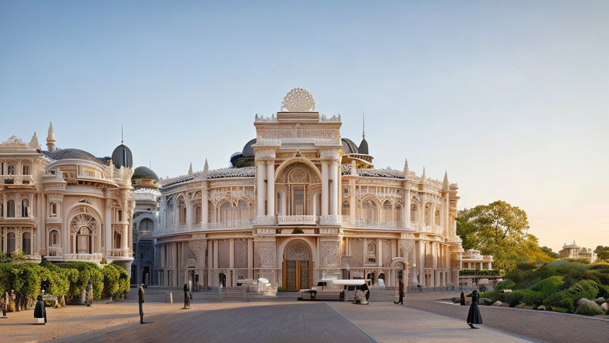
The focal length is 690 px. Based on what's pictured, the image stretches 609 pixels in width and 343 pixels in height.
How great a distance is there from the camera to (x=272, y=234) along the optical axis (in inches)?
2761

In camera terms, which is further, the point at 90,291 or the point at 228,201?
the point at 228,201

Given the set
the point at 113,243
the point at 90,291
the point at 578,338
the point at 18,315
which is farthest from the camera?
the point at 113,243

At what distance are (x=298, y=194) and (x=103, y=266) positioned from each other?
75.1 feet

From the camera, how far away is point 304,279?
71.9 m

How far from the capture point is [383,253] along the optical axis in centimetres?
7819

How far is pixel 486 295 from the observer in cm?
5034

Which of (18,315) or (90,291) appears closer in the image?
(18,315)

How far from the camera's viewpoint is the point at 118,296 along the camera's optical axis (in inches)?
2413

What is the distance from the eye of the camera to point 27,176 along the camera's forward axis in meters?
61.2

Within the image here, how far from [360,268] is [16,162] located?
35.2 meters

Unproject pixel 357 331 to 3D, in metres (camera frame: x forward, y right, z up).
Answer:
(30.64, 2.36, -7.08)

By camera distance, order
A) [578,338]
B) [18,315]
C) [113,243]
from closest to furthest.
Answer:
[578,338], [18,315], [113,243]

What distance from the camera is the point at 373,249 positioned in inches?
3071

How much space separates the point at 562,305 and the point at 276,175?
36863mm

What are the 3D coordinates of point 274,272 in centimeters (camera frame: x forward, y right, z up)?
(7000, -304, -1021)

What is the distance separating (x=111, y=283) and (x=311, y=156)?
24.8m

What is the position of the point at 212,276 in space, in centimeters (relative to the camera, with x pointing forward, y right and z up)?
(7725, -1027, -1166)

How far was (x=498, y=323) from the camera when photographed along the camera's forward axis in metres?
35.1

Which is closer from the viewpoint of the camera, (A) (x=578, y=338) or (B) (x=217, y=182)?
(A) (x=578, y=338)

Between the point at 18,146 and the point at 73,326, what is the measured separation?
1252 inches

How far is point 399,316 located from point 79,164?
37331 mm

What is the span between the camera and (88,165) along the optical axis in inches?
2569
